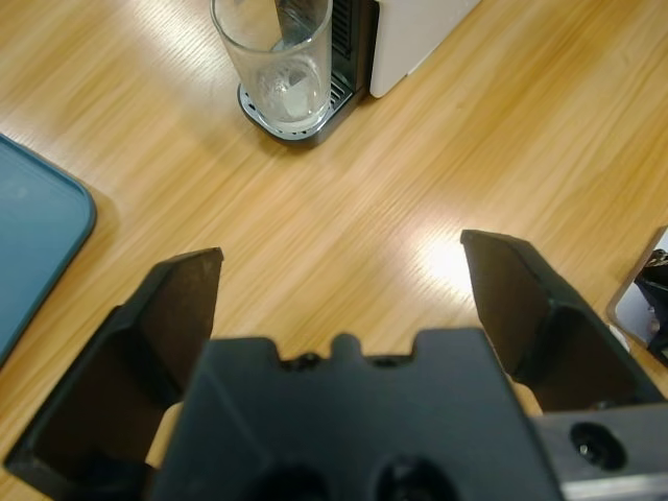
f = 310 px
Query: How far is the teal tray near [26, 245] from where the picture was taken?
Result: 10.6 inches.
Query: the point at [428, 78] further than 5.4 inches from cam
Return a boolean.
Result: True
Query: Would you say the point at [500, 414] is behind the point at [577, 288], depth-wise, from the camera's view? Return a boolean.
Result: False
Query: Camera-to-point at [519, 61] range?
Result: 11.8 inches.
Query: Camera distance of the point at [388, 127]?
Result: 11.4 inches.
Query: What's the distance to the point at [501, 231] from the camera position?
Result: 10.8 inches.
